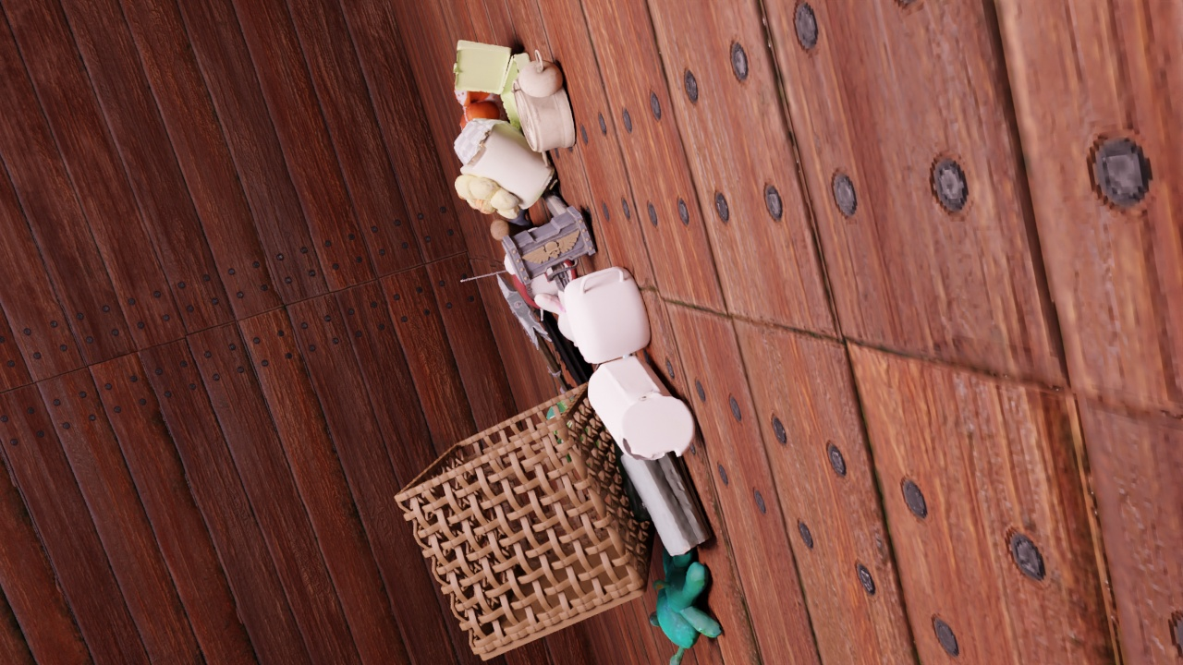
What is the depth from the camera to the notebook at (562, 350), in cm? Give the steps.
Edges: (538, 308), (585, 383)
Physical size across the line of sight: about 14.0 cm
Apparent size = sqrt((585 - 538)^2 + (383 - 308)^2) = 89 px
Focal length: about 850 px
Depth = focal length * physical size / apparent size = 850 * 14.0 / 89 = 133.7 cm
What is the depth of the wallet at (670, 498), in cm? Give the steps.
Edges: (626, 453), (681, 554)
Physical size across the line of sight: about 12.7 cm
Apparent size = sqrt((681 - 626)^2 + (554 - 453)^2) = 115 px
Depth = focal length * physical size / apparent size = 850 * 12.7 / 115 = 93.9 cm
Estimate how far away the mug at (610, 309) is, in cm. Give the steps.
Edges: (591, 273), (618, 358)
Physical size across the line of sight: about 9.5 cm
Apparent size = sqrt((618 - 591)^2 + (358 - 273)^2) = 89 px
Depth = focal length * physical size / apparent size = 850 * 9.5 / 89 = 90.7 cm
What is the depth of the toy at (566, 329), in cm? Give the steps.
Edges: (535, 294), (591, 360)
Physical size across the line of sight: about 11.9 cm
Apparent size = sqrt((591 - 535)^2 + (360 - 294)^2) = 87 px
Depth = focal length * physical size / apparent size = 850 * 11.9 / 87 = 116.3 cm
